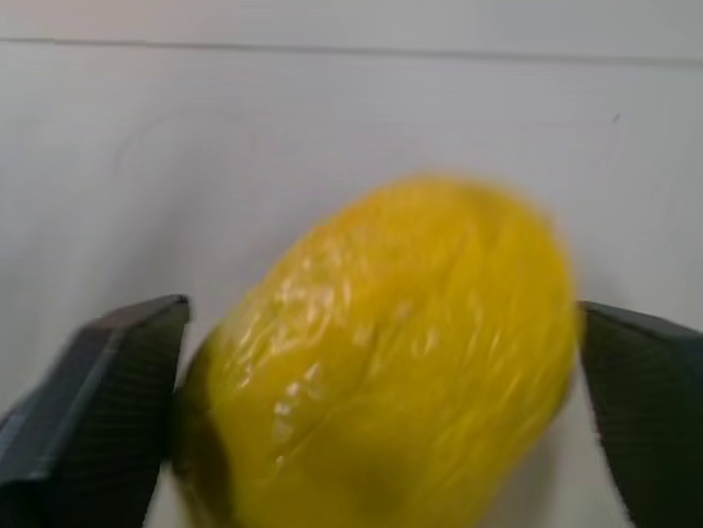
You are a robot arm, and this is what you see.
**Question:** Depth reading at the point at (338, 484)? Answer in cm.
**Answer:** Close to 6.9cm.

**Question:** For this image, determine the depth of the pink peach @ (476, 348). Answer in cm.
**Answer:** No pink peach in view, so I can't say.

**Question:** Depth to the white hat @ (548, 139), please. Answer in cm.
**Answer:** I can't find the white hat in this picture.

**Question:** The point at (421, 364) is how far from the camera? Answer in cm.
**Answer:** Estimated at 7.3cm.

